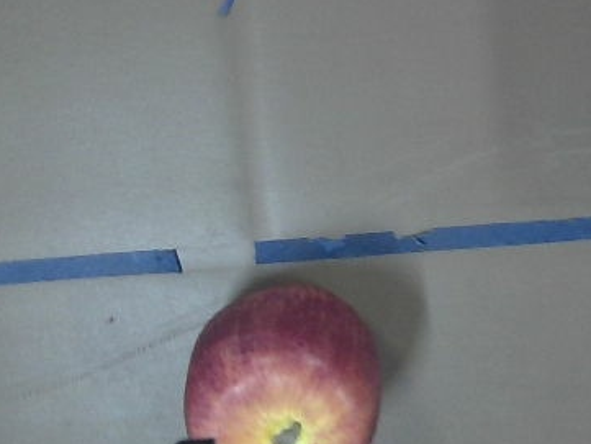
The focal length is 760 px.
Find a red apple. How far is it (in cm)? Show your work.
Position in the image: (284, 374)
Opposite edges: (185, 396), (378, 396)
Size in pixels = 378 - 185 = 193 px
True size ≈ 7.0 cm
Depth = focal length * true size / size in pixels = 760 * 7.0 / 193 = 27.6 cm
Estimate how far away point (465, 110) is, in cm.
30.9
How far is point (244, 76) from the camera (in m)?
0.31
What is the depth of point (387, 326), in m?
0.32
